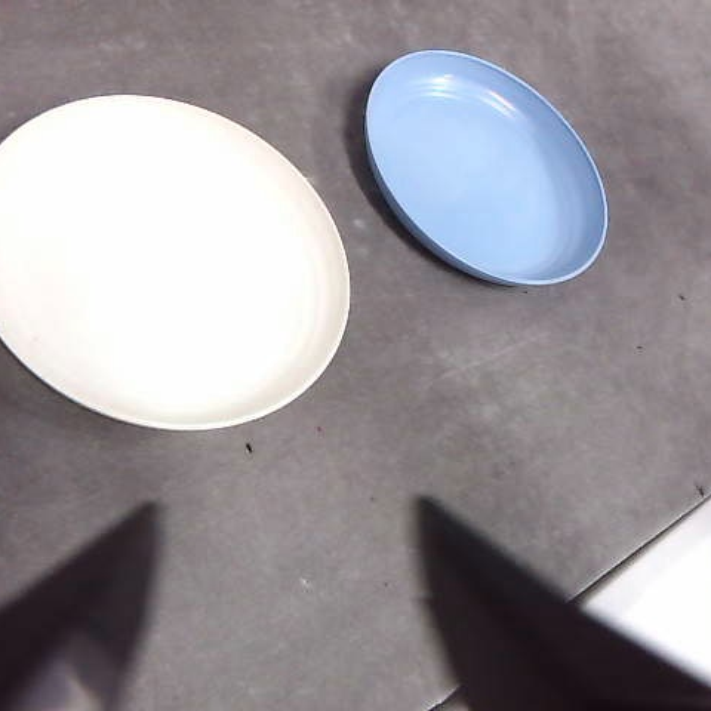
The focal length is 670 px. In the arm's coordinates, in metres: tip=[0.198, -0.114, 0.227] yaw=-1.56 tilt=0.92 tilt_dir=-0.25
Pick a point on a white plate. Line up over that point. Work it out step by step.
White plate: pixel (157, 258)
Spot straight below the gripper: (143, 649)
Error right in the image ≈ -0.015 m (measured in the arm's xy plane; from this camera angle, the point appears right of the landing spot)
Error up in the image ≈ 0.197 m
Image right, in the arm's axes = (cos(yaw), sin(yaw)) = (cos(-1.56), sin(-1.56)) = (0.011, -1.000)
Image up, in the arm's axes = (-sin(yaw), cos(yaw)) = (1.000, 0.011)
Move = error right × image right + error up × image up = -0.015 × (0.011, -1.000) + 0.197 × (1.000, 0.011) = (0.197, 0.017) m
Goal = tip + move = (0.198, -0.114) + (0.197, 0.017) = (0.395, -0.097) m
Distance to move = √(0.197² + 0.017²) = 0.198 m
Lined up before the move (within 0.02 m)? 0.198 ≥ 0.02, so no
